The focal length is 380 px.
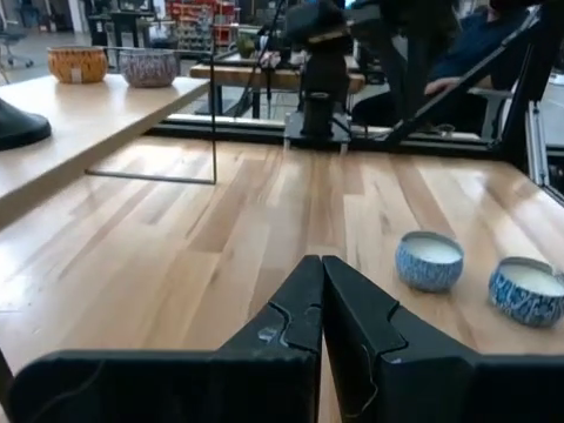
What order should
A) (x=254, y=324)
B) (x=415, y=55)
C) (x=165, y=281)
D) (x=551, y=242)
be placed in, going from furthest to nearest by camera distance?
(x=551, y=242), (x=165, y=281), (x=415, y=55), (x=254, y=324)

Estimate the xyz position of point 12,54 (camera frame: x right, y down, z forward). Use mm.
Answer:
(-2767, -1610, 3925)

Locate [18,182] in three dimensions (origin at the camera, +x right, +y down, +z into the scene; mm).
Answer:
(-136, -15, 197)

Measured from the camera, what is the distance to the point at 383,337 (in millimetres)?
63

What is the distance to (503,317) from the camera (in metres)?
0.328

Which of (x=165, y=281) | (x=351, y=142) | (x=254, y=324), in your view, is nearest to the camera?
(x=254, y=324)

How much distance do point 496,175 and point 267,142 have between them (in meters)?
0.421

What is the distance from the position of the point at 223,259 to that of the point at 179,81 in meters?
0.242

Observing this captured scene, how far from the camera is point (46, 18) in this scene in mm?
4230

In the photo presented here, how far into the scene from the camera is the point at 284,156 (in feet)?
2.270

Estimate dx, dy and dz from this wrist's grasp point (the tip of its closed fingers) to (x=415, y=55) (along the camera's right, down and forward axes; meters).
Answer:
(0.086, -0.134, 0.167)

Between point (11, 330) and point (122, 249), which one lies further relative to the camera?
point (122, 249)

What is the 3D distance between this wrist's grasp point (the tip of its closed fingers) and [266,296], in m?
0.245

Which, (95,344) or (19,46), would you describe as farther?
(19,46)

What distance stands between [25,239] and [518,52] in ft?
2.577

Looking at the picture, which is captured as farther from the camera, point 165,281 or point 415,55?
point 165,281

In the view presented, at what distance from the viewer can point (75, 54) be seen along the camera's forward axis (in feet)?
1.400

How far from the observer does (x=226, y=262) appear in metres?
0.392

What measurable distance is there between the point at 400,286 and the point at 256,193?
253mm

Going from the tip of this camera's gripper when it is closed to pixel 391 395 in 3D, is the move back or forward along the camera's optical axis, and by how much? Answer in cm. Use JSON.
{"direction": "back", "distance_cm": 5.4}

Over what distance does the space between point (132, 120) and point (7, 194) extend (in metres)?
0.142

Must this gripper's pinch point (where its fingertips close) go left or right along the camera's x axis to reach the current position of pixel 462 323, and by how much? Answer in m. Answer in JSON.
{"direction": "right", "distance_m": 0.142}

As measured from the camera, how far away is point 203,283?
14.15 inches

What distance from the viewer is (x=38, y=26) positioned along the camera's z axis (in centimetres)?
421.5

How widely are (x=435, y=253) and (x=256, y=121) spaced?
0.559m

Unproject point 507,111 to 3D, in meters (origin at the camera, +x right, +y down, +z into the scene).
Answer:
(0.425, -0.190, 0.709)

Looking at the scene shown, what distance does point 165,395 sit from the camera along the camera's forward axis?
35 millimetres
